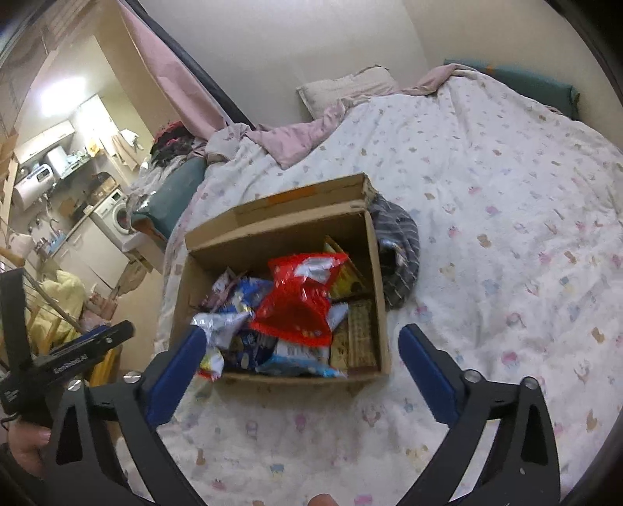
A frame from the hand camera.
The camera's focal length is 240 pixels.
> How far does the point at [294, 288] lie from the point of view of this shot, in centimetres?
Depth: 24.5 cm.
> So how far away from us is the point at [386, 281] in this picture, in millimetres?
Roughly 299 mm from the viewpoint.
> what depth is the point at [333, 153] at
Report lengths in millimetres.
Maybe 693 mm.
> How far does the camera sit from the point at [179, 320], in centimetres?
31.2 cm, roughly.
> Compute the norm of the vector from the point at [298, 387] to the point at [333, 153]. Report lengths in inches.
Somewhere around 25.7 in.
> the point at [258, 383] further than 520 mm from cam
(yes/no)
no
